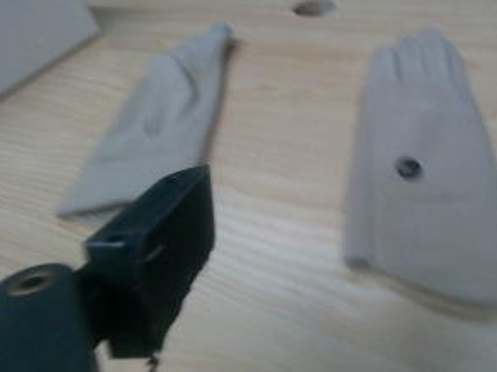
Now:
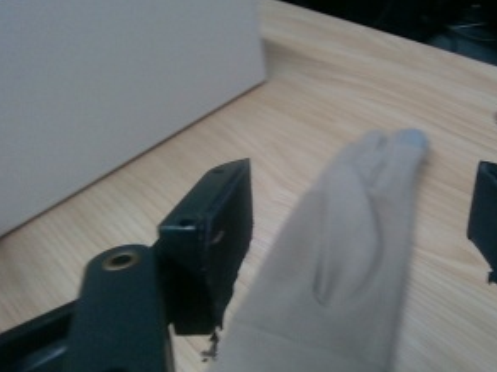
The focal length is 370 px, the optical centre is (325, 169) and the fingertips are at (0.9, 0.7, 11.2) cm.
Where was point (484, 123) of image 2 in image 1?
[282, 15]
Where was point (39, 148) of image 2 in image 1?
out of view
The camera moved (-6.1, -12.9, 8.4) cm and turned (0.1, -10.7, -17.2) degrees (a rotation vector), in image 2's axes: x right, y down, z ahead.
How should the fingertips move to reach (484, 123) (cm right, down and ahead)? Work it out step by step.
Match in image 1: (282, 15)
Lens distortion: small
With the camera's turn undone = (282, 15) rotated by (-0.1, 10.7, 17.2) degrees = (398, 19)
Disparity in y = 19 - 123 = -104 px
Pixels from centre = 19 - 169 = -150 px
Depth = (focal length * move down - pixels from centre * move ahead) / disparity = (370 * (-12.9) - (-150) * 8.4) / (-104) = (-4773 - (-1260)) / (-104) = -3513 / (-104) = 33.8 cm
Right of the camera = (x - centre x) * depth / focal length = (484 - 325) * 33.8 / 370 = 14.5 cm
Down from the camera = (y - centre y) * depth / focal length = (123 - 169) * 33.8 / 370 = -4.2 cm
From the fingertips = (right, down, depth) - fingertips = (14.5, -4.2, 33.8) - (0.9, 0.7, 11.2) = (13.6, -4.9, 22.6) cm
Would the fingertips close on that exact spot? no
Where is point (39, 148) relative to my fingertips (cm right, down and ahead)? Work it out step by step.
Match in image 1: out of view, so can't triangulate
Depth: about 25.4 cm
Right of the camera: about -19.8 cm
Down from the camera: about -1.4 cm
From the fingertips = (right, down, depth) - fingertips = (-19.8, -1.4, 25.4) - (0.9, 0.7, 11.2) = (-20.7, -2.1, 14.2) cm
Would the fingertips close on that exact spot? no
